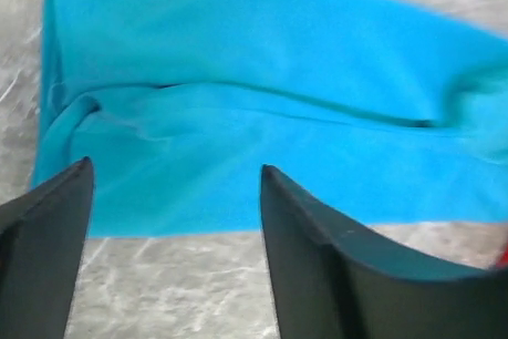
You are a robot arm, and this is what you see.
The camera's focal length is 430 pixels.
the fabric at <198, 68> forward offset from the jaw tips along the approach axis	13.9 cm
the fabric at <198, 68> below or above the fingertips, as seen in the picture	above
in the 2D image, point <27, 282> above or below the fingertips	below
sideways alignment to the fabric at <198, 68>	0.8 cm to the right
